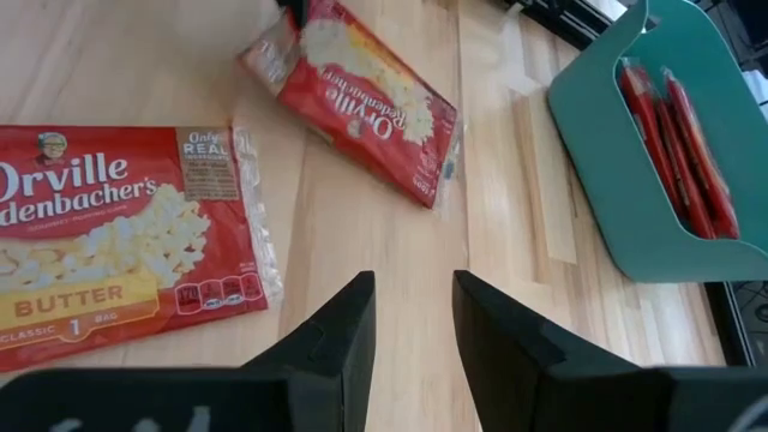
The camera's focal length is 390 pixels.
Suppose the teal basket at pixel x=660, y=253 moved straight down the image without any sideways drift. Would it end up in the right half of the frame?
yes
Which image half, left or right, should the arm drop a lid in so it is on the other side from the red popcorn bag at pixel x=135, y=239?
right
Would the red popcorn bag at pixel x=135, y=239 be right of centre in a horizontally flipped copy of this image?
yes
